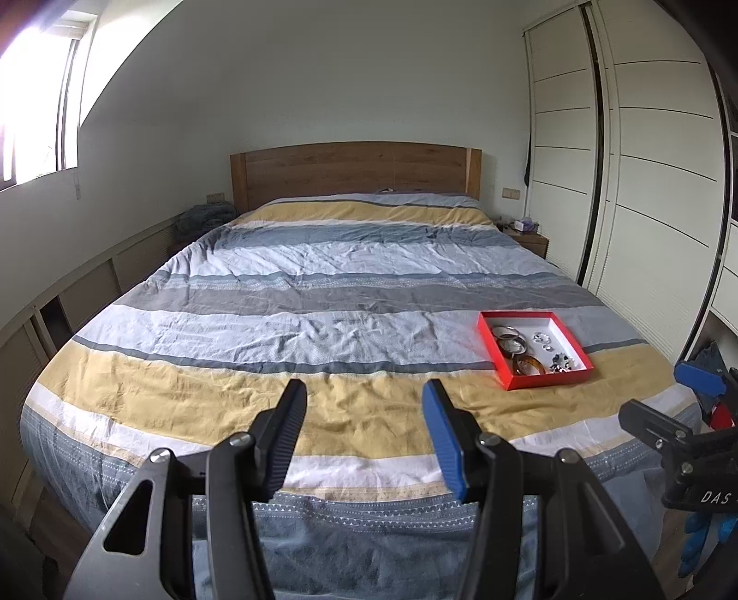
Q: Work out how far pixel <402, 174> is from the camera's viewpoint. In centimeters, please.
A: Close to 184.3 centimeters.
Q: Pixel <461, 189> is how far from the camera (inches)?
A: Depth: 74.4 inches.
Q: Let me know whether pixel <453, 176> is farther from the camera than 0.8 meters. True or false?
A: True
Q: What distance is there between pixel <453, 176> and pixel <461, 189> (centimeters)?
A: Estimated: 11.6 centimeters.
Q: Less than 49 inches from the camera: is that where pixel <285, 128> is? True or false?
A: False
